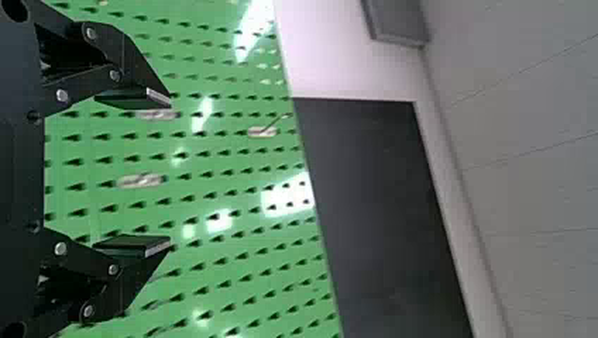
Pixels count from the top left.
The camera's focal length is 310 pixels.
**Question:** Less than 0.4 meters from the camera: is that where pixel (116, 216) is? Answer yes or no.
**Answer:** no

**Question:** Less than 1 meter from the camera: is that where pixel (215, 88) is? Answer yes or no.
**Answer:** yes

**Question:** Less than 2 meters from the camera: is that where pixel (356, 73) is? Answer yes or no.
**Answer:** yes

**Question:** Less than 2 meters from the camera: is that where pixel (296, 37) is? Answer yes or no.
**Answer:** yes

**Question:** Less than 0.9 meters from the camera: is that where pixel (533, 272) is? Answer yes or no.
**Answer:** no

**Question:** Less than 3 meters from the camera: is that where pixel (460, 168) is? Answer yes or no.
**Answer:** yes

